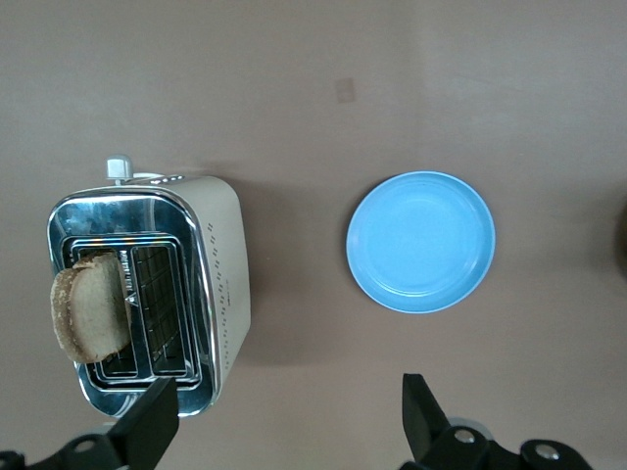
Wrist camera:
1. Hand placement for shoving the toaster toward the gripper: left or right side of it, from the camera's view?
left
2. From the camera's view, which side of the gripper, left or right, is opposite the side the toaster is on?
right
